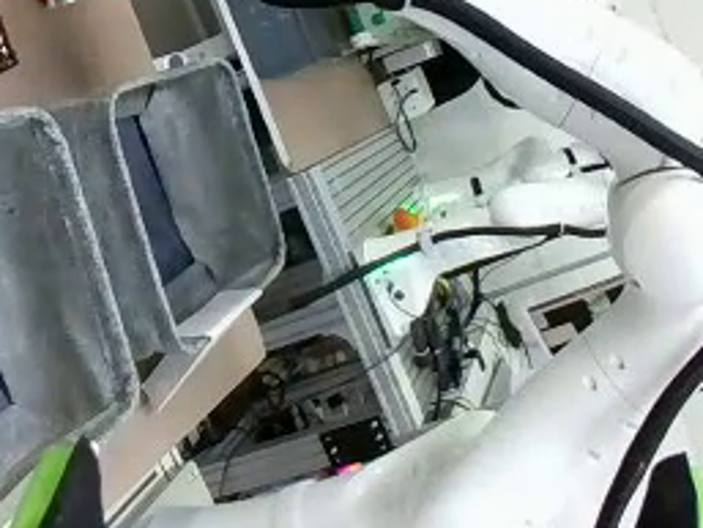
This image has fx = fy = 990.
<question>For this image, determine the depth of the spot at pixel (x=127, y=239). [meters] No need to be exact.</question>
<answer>Looks like 0.74 m.</answer>
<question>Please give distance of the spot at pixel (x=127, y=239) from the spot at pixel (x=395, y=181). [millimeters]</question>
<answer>I get 1776 mm.</answer>
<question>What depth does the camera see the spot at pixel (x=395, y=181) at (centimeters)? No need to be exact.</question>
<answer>248 cm from the camera.</answer>
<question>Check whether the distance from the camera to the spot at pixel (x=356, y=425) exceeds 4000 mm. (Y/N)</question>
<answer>N</answer>
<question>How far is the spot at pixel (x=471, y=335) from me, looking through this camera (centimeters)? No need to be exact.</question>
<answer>256 cm from the camera.</answer>
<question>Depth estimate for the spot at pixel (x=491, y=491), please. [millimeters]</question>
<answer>864 mm from the camera.</answer>
